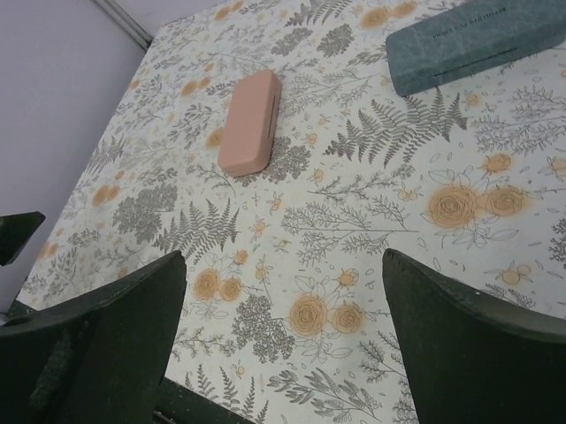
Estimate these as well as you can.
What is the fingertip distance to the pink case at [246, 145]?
Distance is 32.6 centimetres.
